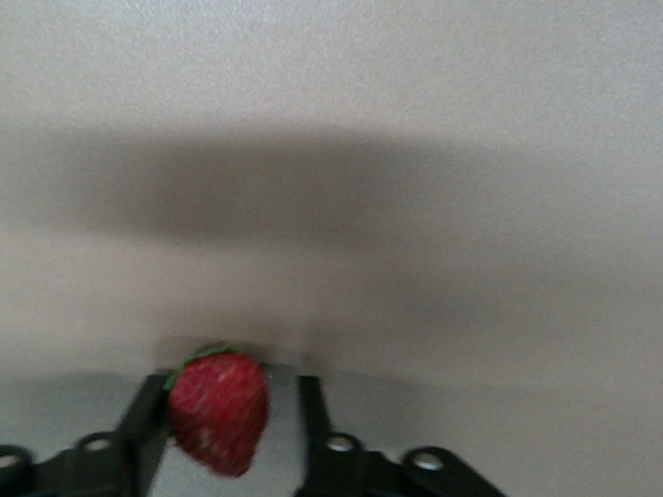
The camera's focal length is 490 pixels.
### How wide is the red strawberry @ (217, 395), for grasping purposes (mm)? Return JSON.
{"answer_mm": 30}

